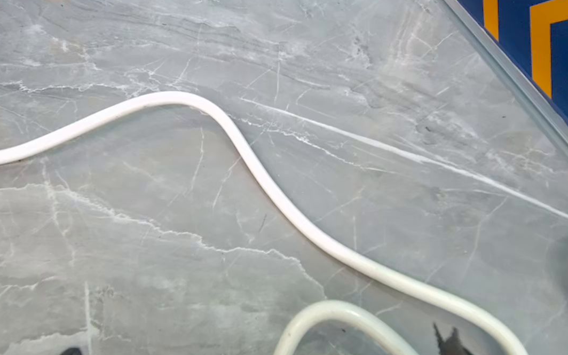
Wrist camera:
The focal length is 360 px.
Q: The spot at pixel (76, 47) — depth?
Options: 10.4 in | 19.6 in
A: 10.4 in
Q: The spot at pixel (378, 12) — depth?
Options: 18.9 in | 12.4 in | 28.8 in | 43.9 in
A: 12.4 in
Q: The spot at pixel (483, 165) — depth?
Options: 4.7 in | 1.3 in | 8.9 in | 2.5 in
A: 8.9 in
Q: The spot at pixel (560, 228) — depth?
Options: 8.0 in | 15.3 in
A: 8.0 in
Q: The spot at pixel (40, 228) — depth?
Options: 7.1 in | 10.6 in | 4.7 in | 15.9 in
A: 7.1 in
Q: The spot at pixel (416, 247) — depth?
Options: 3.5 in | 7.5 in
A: 7.5 in
